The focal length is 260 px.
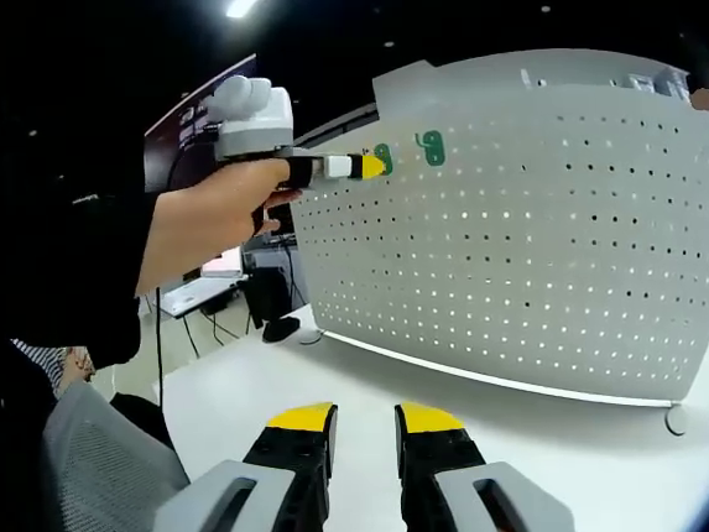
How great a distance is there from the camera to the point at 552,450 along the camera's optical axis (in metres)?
0.163

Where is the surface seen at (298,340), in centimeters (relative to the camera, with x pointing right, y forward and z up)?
(-12.0, 53.8, -16.0)

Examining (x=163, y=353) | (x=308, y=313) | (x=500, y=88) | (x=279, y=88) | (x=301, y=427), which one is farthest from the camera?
(x=163, y=353)

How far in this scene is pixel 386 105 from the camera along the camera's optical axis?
8.895 feet

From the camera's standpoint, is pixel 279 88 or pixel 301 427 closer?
pixel 301 427

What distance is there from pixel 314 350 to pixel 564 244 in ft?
1.489

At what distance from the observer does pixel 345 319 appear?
1.601 feet

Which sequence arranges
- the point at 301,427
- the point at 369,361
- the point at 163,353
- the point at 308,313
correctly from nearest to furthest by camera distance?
1. the point at 301,427
2. the point at 369,361
3. the point at 308,313
4. the point at 163,353

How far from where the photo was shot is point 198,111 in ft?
1.971

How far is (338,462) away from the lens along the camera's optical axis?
0.232 m

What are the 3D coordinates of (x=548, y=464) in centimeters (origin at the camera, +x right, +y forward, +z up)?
(19.9, 15.0, -19.9)

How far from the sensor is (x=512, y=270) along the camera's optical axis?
0.258 meters

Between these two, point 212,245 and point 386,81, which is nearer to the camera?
point 212,245

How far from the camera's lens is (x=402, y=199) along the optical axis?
0.334m

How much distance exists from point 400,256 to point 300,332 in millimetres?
337

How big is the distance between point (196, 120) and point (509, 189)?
842 millimetres

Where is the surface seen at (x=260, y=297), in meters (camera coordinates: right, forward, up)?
(-1.017, 2.690, -0.332)

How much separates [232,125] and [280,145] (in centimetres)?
4.7

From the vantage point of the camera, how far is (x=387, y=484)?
193 millimetres

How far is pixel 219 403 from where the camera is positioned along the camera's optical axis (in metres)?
0.348

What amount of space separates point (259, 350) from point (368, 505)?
0.415 m

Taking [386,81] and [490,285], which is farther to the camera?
[386,81]

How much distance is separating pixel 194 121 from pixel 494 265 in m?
0.867
